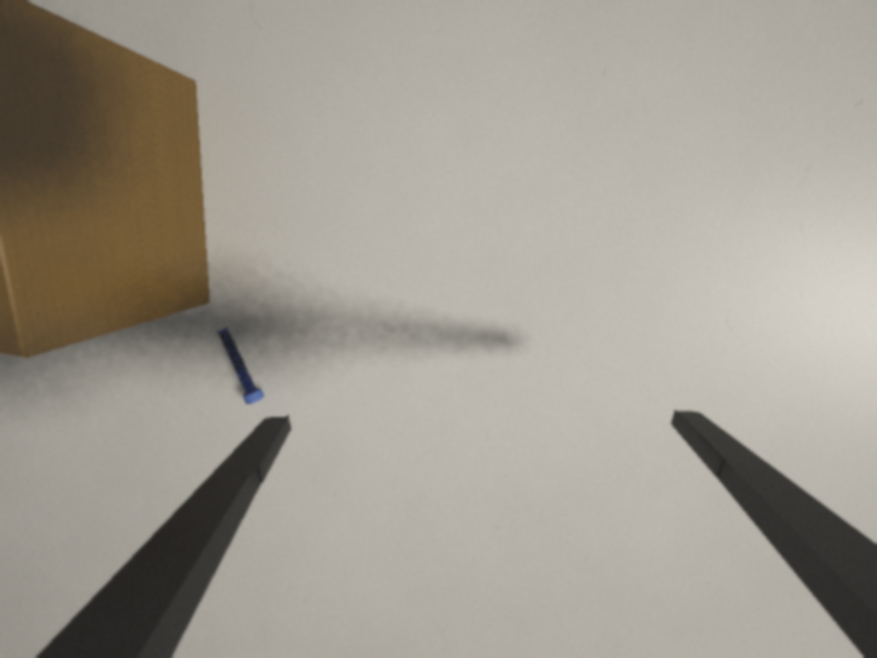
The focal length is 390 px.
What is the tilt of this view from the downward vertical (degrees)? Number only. 17
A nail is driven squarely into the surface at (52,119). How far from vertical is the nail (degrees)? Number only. 90
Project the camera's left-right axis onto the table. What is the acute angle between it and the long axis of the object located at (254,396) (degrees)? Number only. 72
